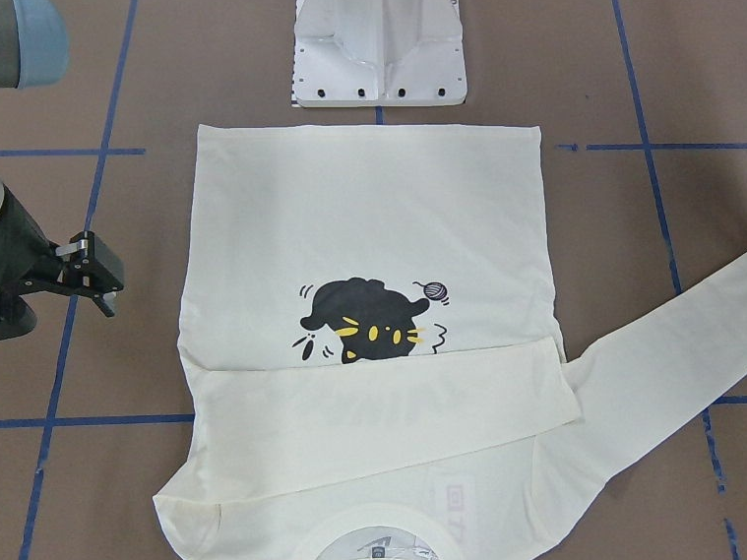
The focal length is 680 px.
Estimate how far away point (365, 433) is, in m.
0.817
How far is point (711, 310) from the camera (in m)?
0.914
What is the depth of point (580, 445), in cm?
80.8
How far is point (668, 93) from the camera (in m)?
1.071
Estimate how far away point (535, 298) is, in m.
0.904
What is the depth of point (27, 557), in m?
0.749
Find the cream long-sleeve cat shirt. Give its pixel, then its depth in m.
(381, 380), 0.841 m
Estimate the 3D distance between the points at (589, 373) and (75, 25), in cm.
95.2
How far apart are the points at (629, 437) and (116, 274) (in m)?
0.596
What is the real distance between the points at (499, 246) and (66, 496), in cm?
61.5
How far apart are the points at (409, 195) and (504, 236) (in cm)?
14.6
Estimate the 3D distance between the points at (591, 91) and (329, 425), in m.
0.664
